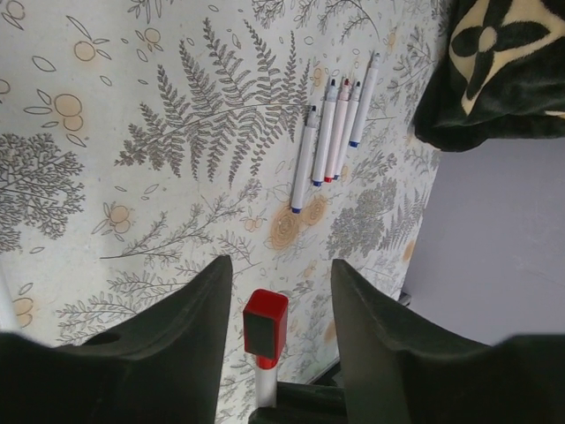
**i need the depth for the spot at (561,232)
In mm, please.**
Roughly 559mm from the viewpoint.

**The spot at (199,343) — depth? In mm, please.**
Roughly 83mm.

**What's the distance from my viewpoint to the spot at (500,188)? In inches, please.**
That's 23.5in.

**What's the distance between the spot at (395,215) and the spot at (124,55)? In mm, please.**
I get 421mm.

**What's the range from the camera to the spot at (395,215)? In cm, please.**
I'd estimate 52.2cm.

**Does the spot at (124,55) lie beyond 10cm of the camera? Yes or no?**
Yes

